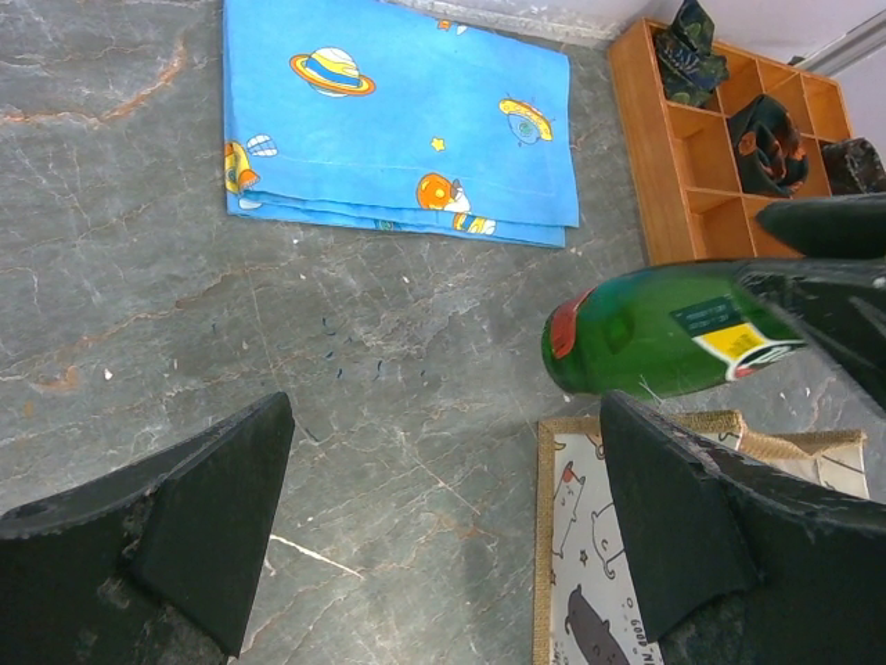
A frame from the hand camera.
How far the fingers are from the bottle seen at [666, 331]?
6 in
